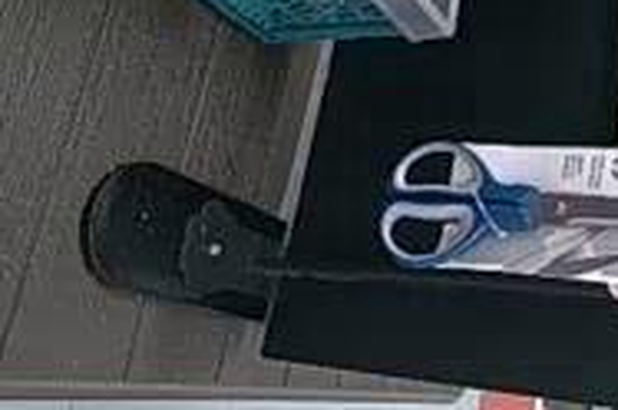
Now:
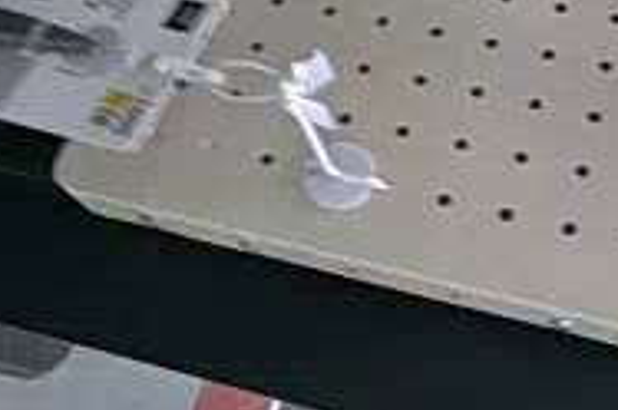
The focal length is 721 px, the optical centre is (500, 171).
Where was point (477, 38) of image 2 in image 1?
out of view
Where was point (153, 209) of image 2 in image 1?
out of view
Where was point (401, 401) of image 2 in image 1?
out of view
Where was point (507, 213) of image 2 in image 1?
out of view
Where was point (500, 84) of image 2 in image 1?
out of view
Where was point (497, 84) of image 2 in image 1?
out of view
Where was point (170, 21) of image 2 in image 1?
out of view
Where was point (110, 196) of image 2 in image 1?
out of view
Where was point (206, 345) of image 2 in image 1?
out of view
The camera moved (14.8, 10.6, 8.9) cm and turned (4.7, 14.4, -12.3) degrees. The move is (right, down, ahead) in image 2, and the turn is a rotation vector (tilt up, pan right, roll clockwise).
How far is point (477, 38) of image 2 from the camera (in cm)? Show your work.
Match in image 1: out of view, so can't triangulate
Estimated depth ≈ 36.4 cm
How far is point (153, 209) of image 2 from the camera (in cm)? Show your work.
Match in image 1: out of view, so can't triangulate
Estimated depth ≈ 33.4 cm
